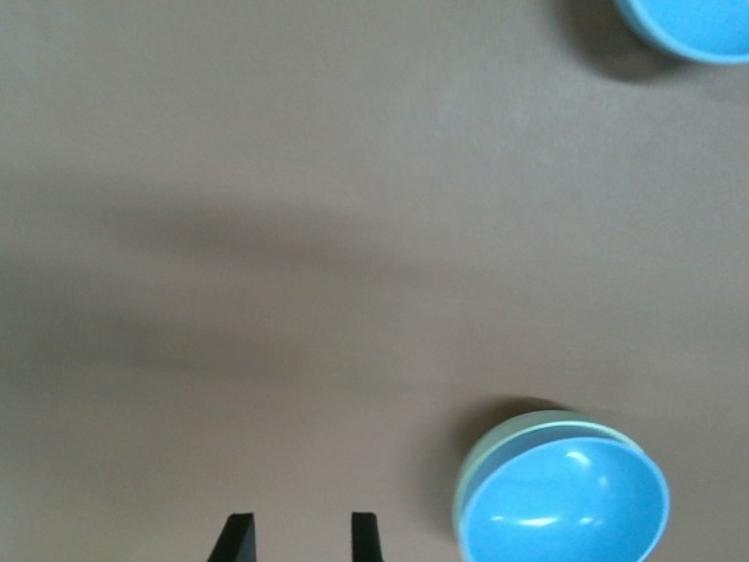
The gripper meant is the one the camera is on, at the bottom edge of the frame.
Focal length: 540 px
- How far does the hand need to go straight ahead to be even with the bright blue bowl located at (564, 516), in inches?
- 9 in.
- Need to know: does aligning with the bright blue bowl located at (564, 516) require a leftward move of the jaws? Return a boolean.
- False
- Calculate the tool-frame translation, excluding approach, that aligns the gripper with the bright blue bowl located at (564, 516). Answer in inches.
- 7 in right, 3 in down.
